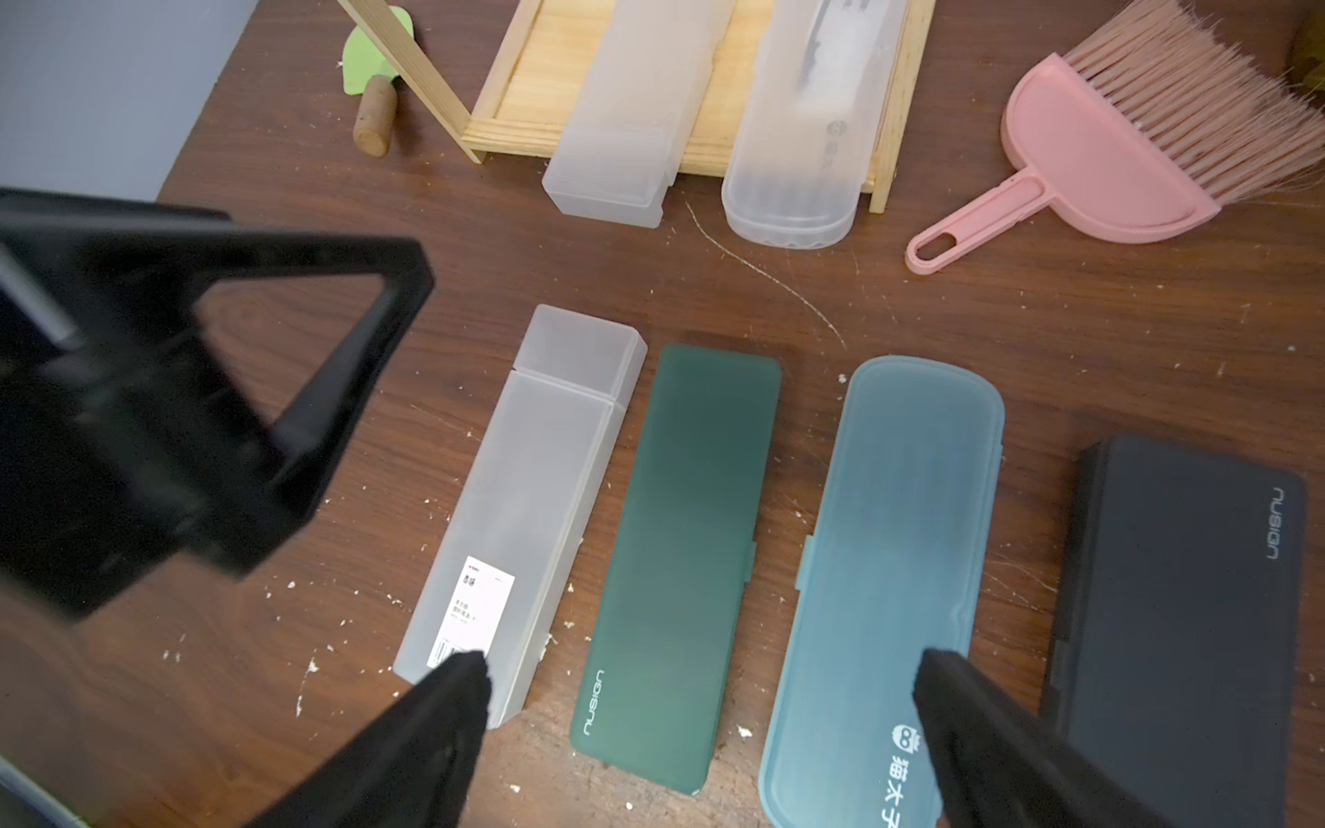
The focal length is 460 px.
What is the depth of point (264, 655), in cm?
30.5
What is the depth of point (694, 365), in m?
0.27
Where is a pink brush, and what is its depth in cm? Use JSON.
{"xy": [1147, 127], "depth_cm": 26.0}
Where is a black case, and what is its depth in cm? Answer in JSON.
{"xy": [1175, 619], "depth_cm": 18.9}
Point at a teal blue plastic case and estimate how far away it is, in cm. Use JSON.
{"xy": [894, 547], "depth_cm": 22.6}
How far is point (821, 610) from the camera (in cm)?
22.5
